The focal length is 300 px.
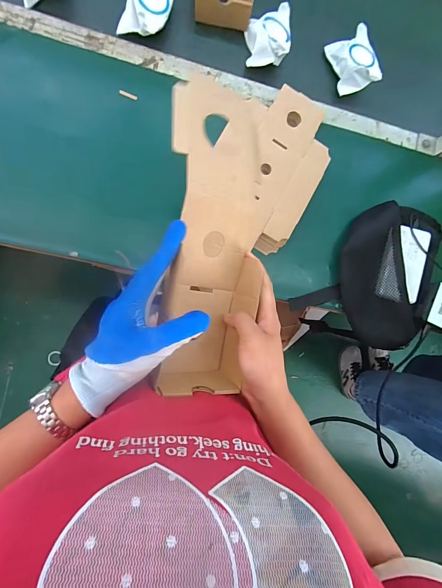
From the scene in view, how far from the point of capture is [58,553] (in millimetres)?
154

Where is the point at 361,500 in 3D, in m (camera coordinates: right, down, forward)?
(0.149, 0.219, 0.318)

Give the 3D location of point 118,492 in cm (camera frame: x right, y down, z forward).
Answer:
(-6.3, 12.2, 18.4)

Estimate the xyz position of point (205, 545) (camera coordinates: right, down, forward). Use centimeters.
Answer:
(-0.9, 14.4, 17.1)

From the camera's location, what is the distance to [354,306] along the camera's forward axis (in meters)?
0.544

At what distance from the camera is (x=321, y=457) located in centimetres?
32.0

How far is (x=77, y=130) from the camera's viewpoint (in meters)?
0.494

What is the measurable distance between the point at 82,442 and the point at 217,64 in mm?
638

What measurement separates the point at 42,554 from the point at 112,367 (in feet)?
0.433

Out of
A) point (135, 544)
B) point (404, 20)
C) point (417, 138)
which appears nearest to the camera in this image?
point (135, 544)

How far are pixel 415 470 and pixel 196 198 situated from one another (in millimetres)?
1755

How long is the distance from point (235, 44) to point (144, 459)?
693mm

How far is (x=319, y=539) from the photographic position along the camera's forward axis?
0.608ft

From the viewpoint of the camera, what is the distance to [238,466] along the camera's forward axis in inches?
8.80

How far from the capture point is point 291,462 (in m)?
0.315

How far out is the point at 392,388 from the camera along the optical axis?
3.003ft

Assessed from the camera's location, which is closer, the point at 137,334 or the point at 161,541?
the point at 161,541

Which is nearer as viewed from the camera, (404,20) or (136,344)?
(136,344)

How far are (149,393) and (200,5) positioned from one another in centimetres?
66.9

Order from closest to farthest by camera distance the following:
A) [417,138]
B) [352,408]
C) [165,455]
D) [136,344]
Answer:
[165,455]
[136,344]
[417,138]
[352,408]

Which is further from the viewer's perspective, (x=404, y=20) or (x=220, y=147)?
(x=404, y=20)

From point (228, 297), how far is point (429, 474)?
1661 millimetres

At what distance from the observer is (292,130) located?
0.542 metres
